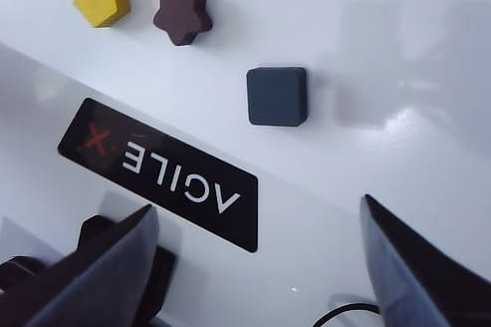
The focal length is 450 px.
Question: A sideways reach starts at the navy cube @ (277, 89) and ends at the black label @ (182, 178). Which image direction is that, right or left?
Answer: Left

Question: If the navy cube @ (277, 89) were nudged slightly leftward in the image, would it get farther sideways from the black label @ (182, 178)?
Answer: No

